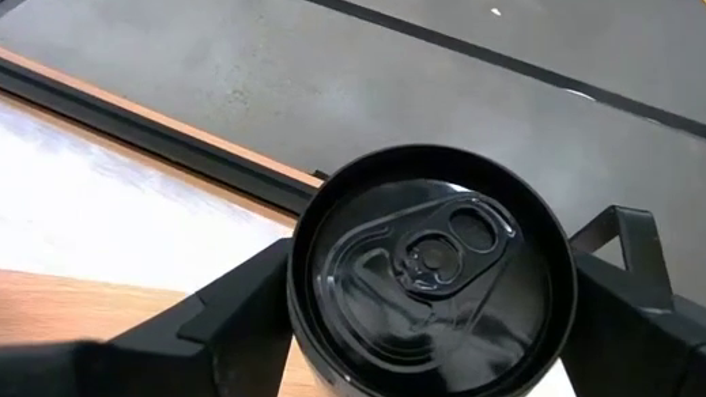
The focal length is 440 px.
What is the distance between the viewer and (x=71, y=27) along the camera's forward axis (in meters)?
1.48

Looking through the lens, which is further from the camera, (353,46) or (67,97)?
(353,46)

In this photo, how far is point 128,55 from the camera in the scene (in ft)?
4.72

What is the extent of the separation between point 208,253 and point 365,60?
131.3 cm

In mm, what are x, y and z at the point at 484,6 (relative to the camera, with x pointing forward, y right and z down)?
(1716, 522, -760)

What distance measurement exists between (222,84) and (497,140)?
87.4 cm

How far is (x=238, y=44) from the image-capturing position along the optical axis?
1.49 metres

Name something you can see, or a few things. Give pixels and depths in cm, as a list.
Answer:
- black can (430, 275): 8.6 cm

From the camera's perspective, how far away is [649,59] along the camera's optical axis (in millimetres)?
1651

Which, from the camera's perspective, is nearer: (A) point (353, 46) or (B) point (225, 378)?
(B) point (225, 378)

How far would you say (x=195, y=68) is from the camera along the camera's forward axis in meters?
1.43

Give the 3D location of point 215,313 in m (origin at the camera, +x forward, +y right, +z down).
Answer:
(0.071, -0.021, 0.018)

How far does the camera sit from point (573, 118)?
145.5cm

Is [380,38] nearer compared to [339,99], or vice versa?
[339,99]

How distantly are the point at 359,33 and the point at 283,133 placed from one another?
0.51 m

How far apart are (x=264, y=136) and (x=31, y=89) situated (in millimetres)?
983

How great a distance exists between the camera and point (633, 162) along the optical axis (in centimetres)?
138.0

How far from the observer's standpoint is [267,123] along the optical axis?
133.9cm
